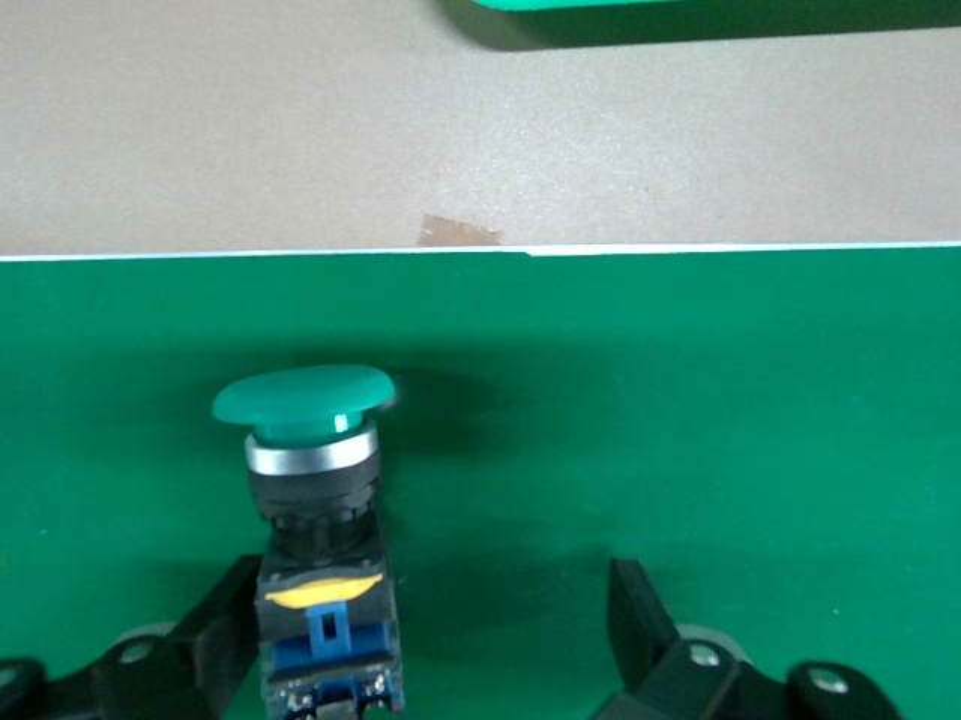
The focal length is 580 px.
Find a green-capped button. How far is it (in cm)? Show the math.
Pixel: (305, 405)
Endpoints: (218, 418), (393, 396)
Apparent size = sqrt((393 - 218)^2 + (418 - 396)^2) = 176 px
Physical size ≈ 3.8 cm
Depth = focal length * physical size / apparent size = 580 * 3.8 / 176 = 12.5 cm
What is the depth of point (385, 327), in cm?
14.3
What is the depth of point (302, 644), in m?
0.125
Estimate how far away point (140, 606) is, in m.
0.153
